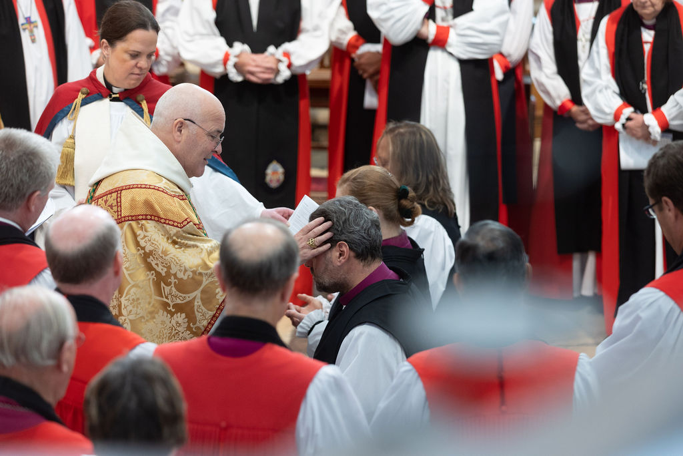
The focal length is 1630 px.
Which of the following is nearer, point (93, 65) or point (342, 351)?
point (342, 351)

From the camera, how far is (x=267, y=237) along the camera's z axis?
4.06 meters

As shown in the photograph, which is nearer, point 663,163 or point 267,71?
point 663,163

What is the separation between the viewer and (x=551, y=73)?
11.9 m

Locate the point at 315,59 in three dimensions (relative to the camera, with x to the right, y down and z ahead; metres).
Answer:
(-0.18, -1.15, 11.14)

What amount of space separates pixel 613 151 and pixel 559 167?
3.55 ft

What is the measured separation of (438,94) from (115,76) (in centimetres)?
336

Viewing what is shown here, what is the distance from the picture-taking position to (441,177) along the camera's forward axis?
8.66 metres

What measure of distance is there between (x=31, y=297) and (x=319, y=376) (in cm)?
81

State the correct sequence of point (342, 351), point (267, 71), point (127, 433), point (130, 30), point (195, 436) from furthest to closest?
point (267, 71)
point (130, 30)
point (342, 351)
point (195, 436)
point (127, 433)

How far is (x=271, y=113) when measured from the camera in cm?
1162

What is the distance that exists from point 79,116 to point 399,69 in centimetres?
334

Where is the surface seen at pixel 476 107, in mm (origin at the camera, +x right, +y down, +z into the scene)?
(958, -852, 11539)

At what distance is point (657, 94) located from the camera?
10.8m

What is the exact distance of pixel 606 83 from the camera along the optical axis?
10961mm

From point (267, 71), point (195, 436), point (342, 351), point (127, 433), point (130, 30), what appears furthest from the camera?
point (267, 71)

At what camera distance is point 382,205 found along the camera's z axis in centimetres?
700

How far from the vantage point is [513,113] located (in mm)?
12359

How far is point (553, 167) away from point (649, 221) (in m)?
1.43

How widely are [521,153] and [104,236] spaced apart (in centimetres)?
832

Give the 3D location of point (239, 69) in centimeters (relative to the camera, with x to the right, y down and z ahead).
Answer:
(-70, -109, 1112)

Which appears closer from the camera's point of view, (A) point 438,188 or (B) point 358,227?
(B) point 358,227

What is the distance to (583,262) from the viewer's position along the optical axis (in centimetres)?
1243
